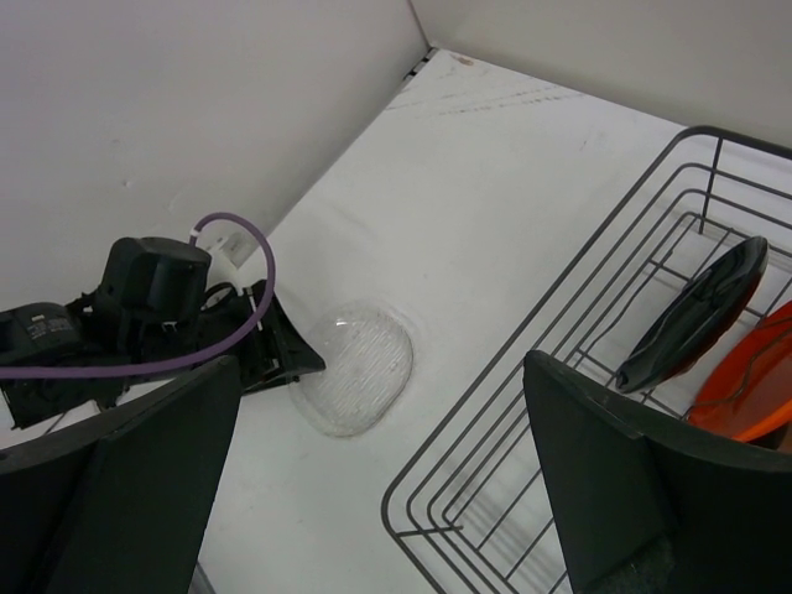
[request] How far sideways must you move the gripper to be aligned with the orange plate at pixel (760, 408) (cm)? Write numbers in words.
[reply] Twenty-three centimetres to the right
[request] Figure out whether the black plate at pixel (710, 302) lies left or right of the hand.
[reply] Right
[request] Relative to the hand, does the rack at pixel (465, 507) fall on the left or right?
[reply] Right
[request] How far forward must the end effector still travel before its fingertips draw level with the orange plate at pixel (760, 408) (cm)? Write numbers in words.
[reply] Six centimetres
